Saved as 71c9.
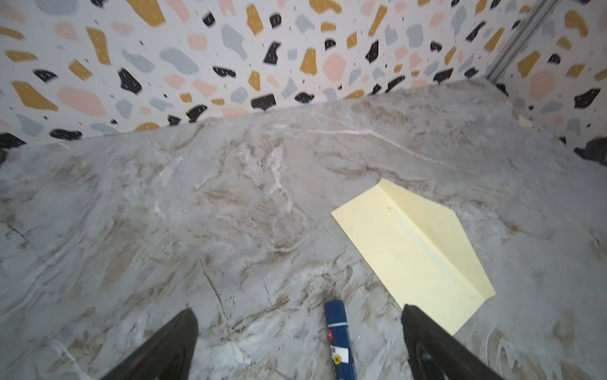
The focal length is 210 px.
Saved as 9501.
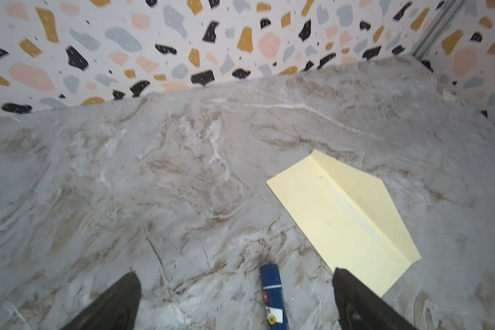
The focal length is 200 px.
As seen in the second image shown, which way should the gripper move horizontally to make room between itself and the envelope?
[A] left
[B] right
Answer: [A] left
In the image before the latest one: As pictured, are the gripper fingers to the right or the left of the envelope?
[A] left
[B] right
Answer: [A] left
